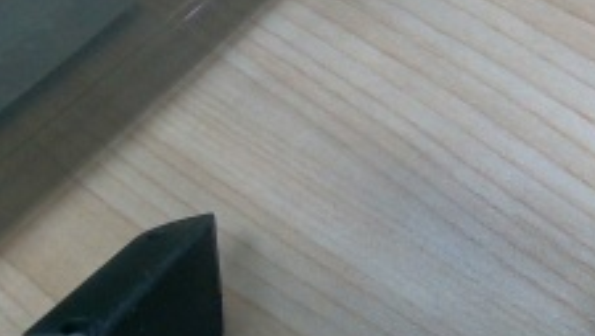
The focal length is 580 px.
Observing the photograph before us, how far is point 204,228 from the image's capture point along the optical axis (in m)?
0.087

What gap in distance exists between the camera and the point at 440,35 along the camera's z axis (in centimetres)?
13.5

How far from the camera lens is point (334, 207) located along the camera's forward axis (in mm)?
114

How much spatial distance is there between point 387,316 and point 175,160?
0.055 metres

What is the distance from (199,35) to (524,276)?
0.305ft

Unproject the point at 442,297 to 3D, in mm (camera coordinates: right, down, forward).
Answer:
(26, 23, 100)

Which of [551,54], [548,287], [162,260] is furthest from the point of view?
[551,54]

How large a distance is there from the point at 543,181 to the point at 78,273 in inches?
3.61

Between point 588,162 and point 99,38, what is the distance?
4.53 inches

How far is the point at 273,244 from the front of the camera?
111mm

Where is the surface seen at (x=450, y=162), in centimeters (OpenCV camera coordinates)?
(3.1, -0.1, 11.5)

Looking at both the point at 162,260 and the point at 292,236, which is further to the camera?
the point at 292,236

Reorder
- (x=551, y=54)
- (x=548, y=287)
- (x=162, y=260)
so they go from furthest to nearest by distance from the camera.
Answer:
1. (x=551, y=54)
2. (x=548, y=287)
3. (x=162, y=260)

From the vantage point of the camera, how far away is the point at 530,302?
0.097m

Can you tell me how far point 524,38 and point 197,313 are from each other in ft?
0.320

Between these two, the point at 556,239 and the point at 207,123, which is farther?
the point at 207,123

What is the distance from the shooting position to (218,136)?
127 millimetres

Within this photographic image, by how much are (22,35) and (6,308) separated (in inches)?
2.76

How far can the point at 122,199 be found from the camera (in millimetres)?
121

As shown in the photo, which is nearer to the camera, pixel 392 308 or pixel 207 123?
pixel 392 308

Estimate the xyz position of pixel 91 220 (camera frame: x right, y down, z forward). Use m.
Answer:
(-0.040, 0.011, 0.120)

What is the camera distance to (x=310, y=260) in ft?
0.355

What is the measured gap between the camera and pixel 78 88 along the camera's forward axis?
0.140 metres
